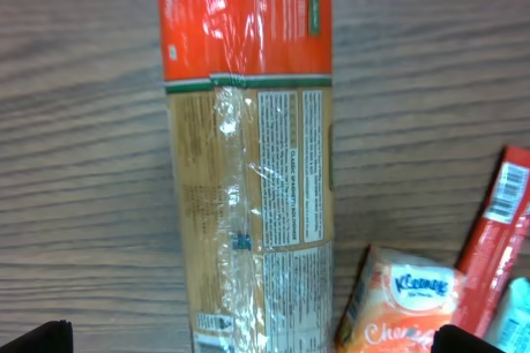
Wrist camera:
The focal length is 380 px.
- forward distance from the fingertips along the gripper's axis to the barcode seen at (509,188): 5 inches.
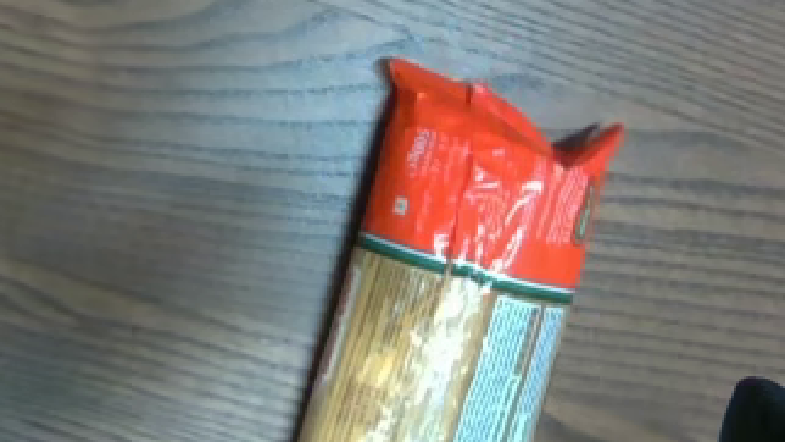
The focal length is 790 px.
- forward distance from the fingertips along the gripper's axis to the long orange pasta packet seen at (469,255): 6 inches.
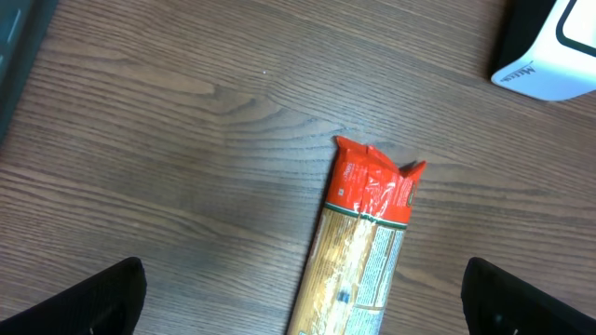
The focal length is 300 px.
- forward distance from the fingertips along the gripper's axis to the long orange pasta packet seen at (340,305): 5 inches.
